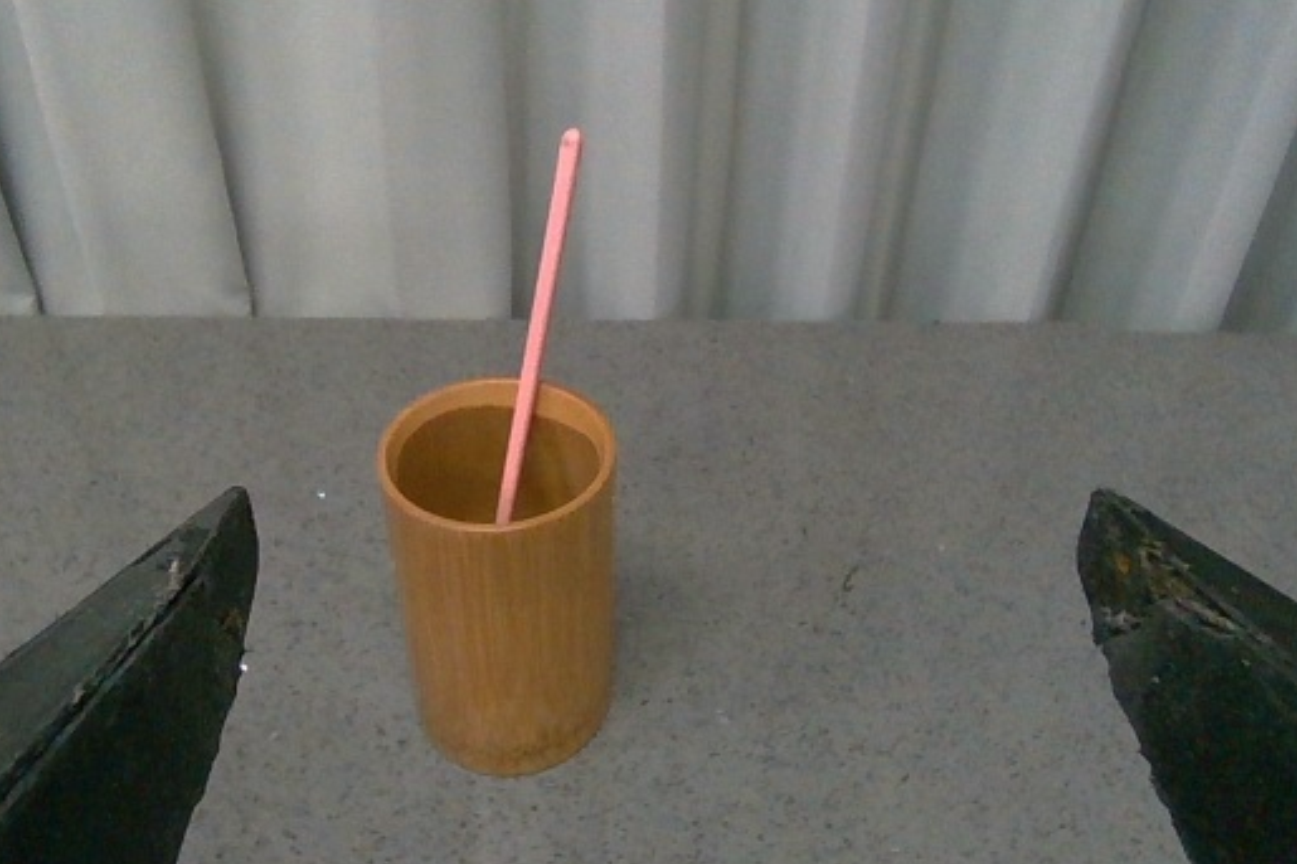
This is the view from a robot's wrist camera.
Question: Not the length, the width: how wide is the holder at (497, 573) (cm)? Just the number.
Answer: 8

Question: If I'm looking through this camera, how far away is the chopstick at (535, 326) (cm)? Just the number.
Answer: 37

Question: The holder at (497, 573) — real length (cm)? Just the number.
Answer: 15

